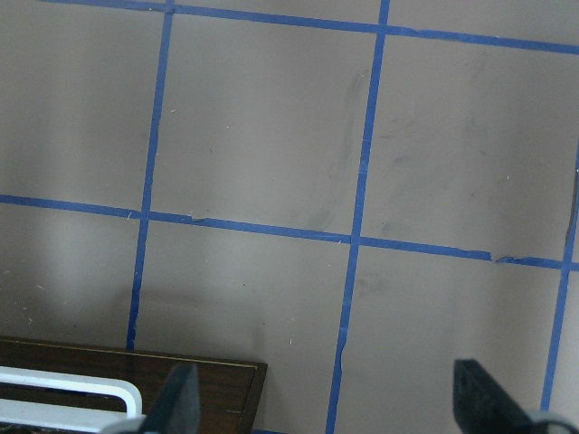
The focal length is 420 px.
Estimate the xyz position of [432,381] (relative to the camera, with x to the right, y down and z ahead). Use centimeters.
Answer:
(16.2, 18.6, 48.0)

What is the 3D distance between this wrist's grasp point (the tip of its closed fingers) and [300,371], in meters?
0.345

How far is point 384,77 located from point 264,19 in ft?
0.495

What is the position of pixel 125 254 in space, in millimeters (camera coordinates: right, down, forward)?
(-193, 42, 488)

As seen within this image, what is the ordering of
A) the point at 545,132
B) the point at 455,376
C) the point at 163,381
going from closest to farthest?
the point at 455,376 → the point at 163,381 → the point at 545,132

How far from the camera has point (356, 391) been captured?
19.02 inches

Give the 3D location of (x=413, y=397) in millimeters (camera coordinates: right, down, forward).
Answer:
(141, 205, 481)

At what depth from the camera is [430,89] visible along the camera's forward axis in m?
0.470

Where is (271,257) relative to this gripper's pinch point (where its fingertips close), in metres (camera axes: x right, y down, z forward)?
(-0.034, -0.014, 0.322)

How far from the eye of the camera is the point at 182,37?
479 millimetres

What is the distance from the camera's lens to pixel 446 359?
1.569 ft

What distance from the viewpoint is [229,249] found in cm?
48.4

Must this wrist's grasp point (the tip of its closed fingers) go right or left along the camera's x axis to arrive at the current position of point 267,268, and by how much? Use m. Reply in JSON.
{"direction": "left", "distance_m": 0.039}

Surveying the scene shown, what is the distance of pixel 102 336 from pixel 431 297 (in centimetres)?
38.4

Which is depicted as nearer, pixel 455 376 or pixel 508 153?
pixel 455 376

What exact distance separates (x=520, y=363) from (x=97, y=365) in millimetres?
468

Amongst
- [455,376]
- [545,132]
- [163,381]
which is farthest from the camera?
[545,132]

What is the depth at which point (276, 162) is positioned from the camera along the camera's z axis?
479 millimetres

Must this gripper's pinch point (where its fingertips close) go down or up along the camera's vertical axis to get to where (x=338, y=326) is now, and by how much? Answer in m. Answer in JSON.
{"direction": "down", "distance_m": 0.066}

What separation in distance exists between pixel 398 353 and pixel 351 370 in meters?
0.057

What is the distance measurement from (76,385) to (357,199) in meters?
0.327

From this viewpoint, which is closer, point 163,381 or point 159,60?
point 163,381

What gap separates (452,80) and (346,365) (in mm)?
344

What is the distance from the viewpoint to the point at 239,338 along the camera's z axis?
48.6 cm

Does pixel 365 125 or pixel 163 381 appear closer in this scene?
pixel 163 381

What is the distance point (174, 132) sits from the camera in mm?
482

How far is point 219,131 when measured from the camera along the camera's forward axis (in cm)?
48.0
